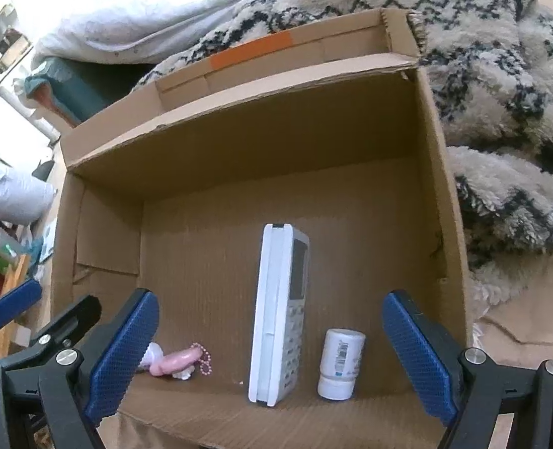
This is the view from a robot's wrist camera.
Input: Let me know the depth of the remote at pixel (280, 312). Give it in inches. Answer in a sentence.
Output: The depth of the remote at pixel (280, 312) is 7.4 in.
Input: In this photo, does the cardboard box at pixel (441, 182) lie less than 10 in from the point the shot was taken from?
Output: yes
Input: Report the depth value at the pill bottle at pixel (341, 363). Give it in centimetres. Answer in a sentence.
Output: The camera is separated from the pill bottle at pixel (341, 363) by 18.2 cm.
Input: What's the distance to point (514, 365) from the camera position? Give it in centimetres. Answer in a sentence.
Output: The estimated depth of point (514, 365) from the camera is 14.7 cm.
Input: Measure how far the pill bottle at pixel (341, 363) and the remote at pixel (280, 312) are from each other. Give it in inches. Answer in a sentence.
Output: The vector from the pill bottle at pixel (341, 363) to the remote at pixel (280, 312) has a length of 2.1 in.
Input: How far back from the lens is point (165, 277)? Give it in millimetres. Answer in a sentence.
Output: The camera is separated from point (165, 277) by 284 mm.
